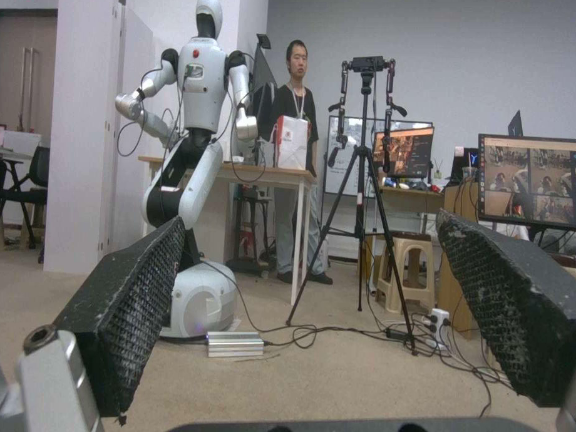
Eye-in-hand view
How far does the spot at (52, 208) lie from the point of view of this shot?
2.09 metres
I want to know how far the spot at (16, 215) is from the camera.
3.08 metres
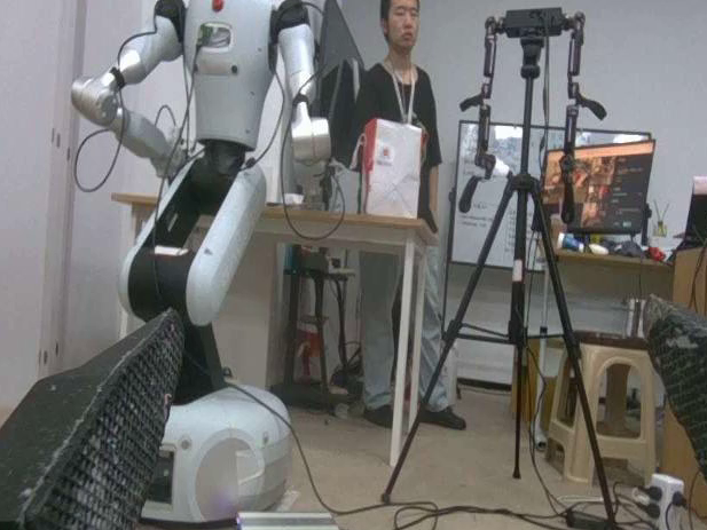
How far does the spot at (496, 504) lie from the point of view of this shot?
1.59 metres
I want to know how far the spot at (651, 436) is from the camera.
1.88 metres
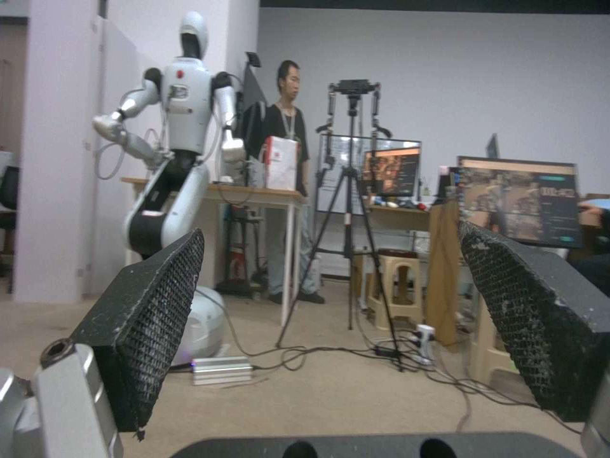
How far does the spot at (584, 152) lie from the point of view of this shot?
3.62 metres
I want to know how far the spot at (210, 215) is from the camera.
2.37 metres
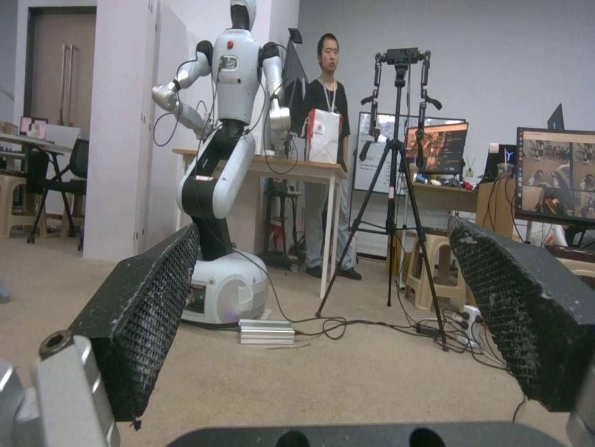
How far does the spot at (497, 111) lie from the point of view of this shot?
3.51 metres
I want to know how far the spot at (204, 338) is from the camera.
1.16 metres
